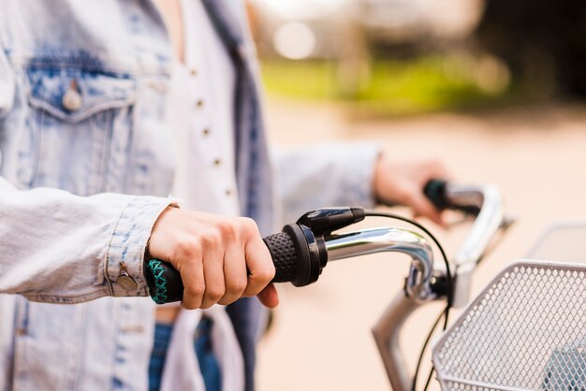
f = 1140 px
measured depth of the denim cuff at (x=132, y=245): 99.3cm
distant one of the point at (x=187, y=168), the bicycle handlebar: the point at (x=187, y=168)
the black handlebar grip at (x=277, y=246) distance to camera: 101.5cm
